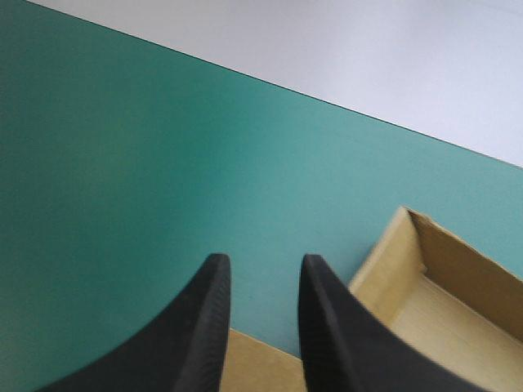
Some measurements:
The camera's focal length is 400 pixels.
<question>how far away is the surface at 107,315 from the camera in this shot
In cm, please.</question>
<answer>~46.1cm</answer>
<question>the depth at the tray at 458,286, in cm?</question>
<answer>~45.9cm</answer>
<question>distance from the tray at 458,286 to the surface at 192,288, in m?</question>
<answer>~0.445m</answer>
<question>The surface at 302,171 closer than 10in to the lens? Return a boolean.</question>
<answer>False</answer>
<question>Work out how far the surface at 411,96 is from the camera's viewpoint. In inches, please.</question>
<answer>~25.4in</answer>
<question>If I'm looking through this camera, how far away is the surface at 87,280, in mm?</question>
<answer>~480mm</answer>
